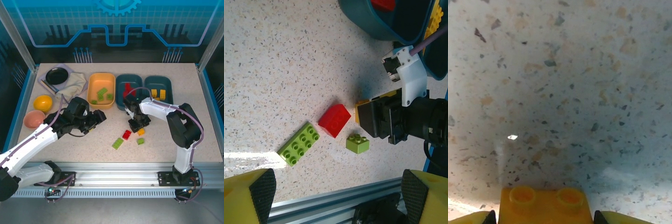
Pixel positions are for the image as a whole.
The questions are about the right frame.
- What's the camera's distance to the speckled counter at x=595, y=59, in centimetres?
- Its depth is about 8.0 centimetres.
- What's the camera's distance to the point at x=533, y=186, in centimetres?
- Its depth is about 9.9 centimetres.
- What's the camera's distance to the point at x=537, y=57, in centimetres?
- Its depth is about 7.7 centimetres.
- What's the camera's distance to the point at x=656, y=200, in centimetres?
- Its depth is about 10.8 centimetres.
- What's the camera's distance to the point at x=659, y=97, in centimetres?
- Its depth is about 8.8 centimetres.
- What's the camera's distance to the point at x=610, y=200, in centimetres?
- Its depth is about 10.6 centimetres.
